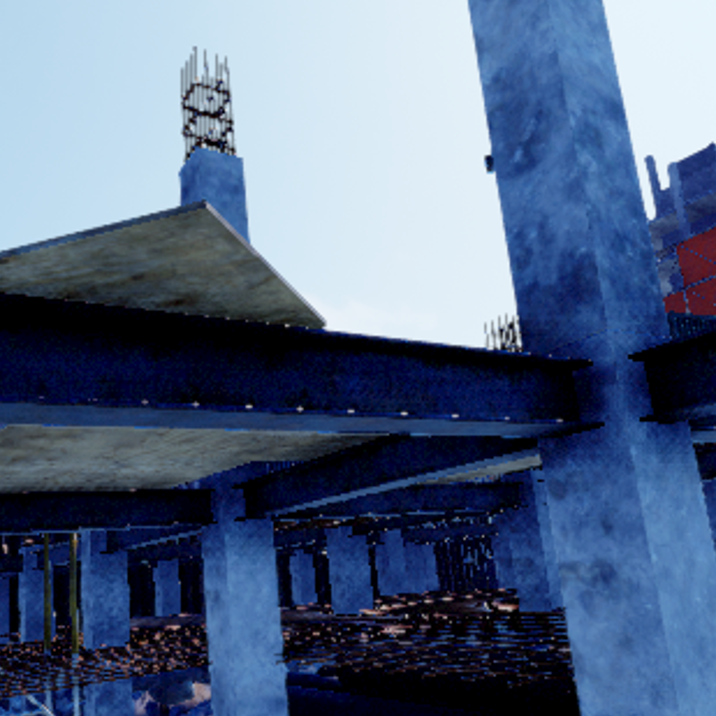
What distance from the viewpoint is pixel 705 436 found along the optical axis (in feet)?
16.6

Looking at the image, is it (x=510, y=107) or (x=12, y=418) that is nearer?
(x=12, y=418)

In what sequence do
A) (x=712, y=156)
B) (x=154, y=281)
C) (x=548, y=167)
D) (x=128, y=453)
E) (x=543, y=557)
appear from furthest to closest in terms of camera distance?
(x=712, y=156), (x=543, y=557), (x=128, y=453), (x=548, y=167), (x=154, y=281)

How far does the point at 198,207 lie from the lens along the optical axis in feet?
6.84

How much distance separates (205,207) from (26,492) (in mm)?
5838

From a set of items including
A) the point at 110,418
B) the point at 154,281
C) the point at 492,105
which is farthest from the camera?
the point at 492,105

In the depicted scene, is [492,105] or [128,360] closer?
[128,360]

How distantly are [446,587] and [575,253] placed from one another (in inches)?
1484

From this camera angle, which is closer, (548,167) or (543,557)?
(548,167)

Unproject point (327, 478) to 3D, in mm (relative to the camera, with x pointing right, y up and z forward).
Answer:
(-297, -1141, 6810)

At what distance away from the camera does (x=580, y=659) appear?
4.15 meters

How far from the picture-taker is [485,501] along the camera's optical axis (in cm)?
1063

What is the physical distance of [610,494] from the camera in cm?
410

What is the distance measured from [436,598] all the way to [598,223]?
43.9 feet

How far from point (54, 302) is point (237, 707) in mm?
6144

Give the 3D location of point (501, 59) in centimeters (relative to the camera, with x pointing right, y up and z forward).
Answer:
(92, 193, 508)

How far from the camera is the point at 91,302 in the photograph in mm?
2624

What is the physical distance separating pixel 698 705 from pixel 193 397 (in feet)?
9.88

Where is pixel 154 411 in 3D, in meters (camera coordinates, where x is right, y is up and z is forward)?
(-0.76, -0.21, 2.69)

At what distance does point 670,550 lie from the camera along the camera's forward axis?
399 centimetres

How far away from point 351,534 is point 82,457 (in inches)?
389

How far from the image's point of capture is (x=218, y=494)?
8.02 metres

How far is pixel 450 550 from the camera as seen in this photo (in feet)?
133
